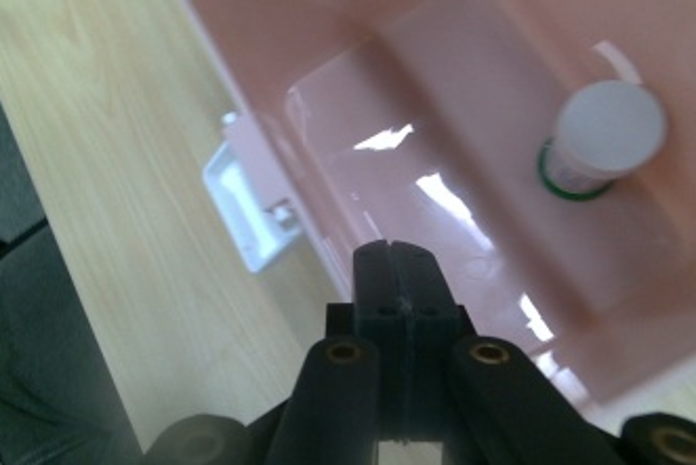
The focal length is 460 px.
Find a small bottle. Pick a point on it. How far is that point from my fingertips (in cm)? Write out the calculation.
Where the fingertips would meet: pixel (386, 278), depth ≈ 11.2 cm
Small bottle: pixel (606, 142), depth ≈ 18.8 cm
Ahead = object depth - fingertip depth = 18.8 - 11.2 = 7.6 cm
Right of the fingertips ≈ 9.7 cm
Down from the fingertips ≈ -5.2 cm
Straight-line distance = √(ahead² + right² + down²) = √(7.6² + 9.7² + (-5.2)²) = 13.4 cm
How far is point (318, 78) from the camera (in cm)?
27.4
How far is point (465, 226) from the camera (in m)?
0.25
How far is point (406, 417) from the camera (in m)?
0.08
